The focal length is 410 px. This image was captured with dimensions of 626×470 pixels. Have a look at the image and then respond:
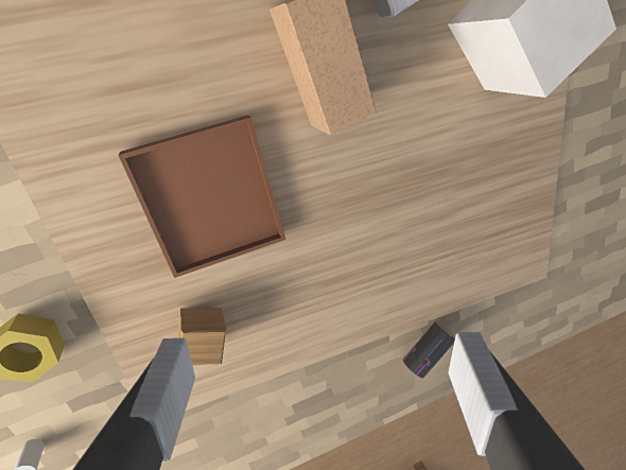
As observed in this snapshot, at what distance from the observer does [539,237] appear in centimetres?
40.1

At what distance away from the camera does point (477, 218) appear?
36.8cm

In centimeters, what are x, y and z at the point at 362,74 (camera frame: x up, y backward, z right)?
(9.6, -24.5, 2.9)

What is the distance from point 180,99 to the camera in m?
0.257

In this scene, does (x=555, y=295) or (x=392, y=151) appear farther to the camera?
(x=555, y=295)

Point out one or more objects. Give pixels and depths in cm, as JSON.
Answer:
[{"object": "tray", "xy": [205, 194], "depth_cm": 28.2}, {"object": "cube", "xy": [203, 333], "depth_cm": 29.2}, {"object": "box", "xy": [325, 58], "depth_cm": 23.5}, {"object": "battery", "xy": [429, 349], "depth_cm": 38.6}, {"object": "cap", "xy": [29, 459], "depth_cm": 30.6}, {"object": "nut", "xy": [18, 360], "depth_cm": 28.4}]

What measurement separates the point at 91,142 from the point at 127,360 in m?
0.167

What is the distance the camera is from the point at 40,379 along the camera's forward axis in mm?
304

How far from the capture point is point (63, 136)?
0.246m

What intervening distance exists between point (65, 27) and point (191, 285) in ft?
0.588

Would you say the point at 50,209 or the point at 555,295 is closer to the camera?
the point at 50,209

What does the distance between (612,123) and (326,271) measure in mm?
295

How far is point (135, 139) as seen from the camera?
0.848 ft

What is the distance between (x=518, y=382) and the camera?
1.689 metres

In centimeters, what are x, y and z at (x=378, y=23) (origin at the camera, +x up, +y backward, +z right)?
(14.1, -27.5, 4.4)

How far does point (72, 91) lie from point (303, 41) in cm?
13.7

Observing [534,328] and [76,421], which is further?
[534,328]

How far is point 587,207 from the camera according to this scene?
407mm
